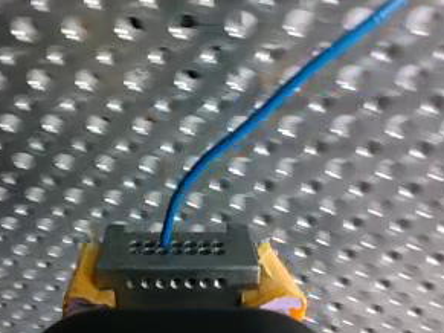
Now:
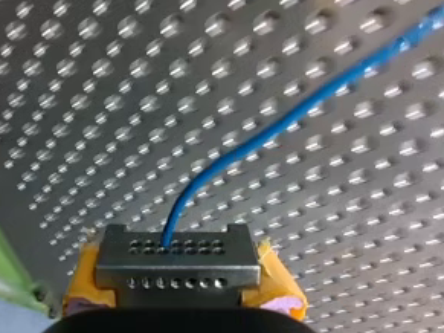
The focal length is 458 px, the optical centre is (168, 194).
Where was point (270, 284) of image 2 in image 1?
on the gripper
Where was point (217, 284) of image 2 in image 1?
moved
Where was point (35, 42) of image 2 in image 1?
out of view
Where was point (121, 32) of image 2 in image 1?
out of view
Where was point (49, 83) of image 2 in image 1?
out of view
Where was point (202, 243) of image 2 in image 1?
on the gripper
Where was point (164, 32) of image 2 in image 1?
out of view
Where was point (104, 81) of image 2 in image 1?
out of view
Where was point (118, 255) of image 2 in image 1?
on the gripper
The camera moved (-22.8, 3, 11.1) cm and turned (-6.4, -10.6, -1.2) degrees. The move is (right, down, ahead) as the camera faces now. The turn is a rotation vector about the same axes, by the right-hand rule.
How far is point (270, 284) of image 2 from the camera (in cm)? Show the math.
In image 1: it moves with the camera, so can't triangulate
Depth by eye ≈ 11.5 cm
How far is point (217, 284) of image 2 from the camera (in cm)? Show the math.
In image 1: it moved, so can't triangulate
Depth by eye ≈ 11.4 cm
